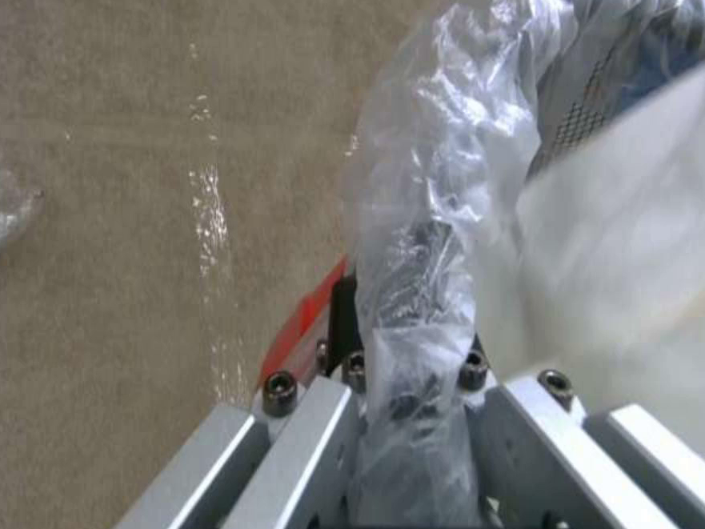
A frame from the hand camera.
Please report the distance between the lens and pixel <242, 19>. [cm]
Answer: The depth is 67.3 centimetres.
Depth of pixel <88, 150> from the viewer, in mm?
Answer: About 478 millimetres from the camera.
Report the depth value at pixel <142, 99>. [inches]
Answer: I'd say 21.0 inches.
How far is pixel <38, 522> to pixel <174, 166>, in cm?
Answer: About 32.7 centimetres, straight-line.
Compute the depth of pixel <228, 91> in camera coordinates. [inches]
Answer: About 23.8 inches.
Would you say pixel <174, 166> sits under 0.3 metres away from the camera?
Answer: nope
